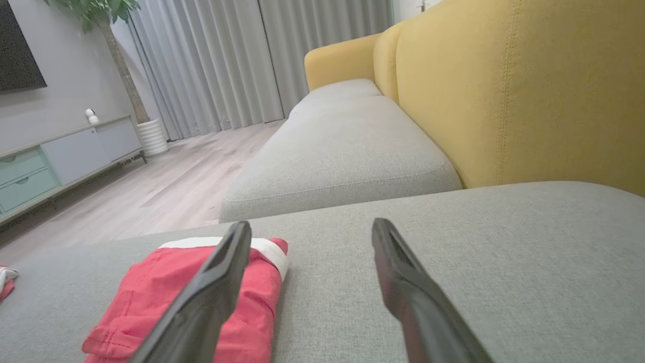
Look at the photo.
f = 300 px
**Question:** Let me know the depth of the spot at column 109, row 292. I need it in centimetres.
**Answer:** 34.7 cm

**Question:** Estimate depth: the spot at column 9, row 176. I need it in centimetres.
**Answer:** 172.2 cm

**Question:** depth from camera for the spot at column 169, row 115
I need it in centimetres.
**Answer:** 394.3 cm

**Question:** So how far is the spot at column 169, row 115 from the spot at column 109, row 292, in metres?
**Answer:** 4.130 m

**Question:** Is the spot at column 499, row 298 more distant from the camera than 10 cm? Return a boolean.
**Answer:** true

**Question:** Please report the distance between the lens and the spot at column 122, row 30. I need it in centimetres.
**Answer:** 347.8 cm

